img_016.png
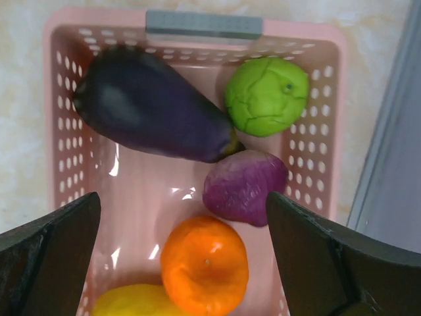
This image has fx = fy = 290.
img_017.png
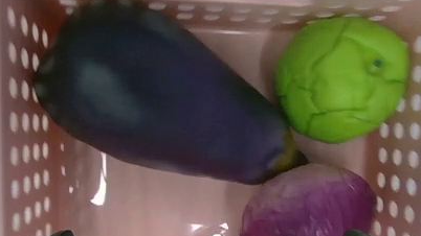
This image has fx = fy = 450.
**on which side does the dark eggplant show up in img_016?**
Left.

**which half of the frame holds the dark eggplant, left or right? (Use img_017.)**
Left.

